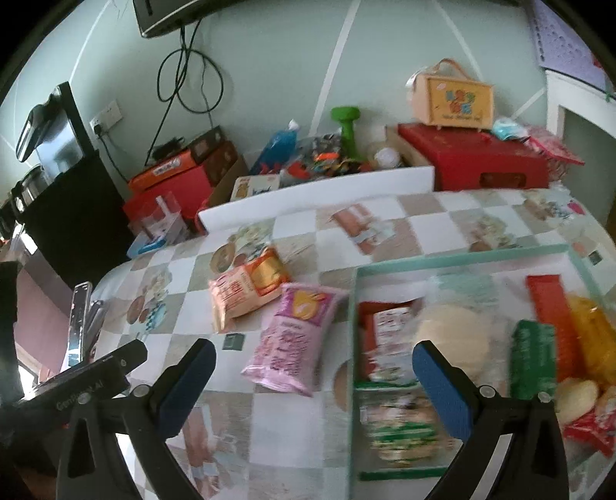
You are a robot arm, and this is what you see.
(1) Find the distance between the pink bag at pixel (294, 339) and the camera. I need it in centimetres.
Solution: 18.0
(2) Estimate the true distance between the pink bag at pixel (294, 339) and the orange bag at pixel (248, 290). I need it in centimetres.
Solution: 7.9
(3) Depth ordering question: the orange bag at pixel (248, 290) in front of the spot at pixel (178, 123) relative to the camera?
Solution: yes
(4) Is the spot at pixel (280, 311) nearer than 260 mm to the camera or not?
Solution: yes
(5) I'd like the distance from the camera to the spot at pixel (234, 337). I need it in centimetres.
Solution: 23.1
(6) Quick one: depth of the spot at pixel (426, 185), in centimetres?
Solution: 33.1
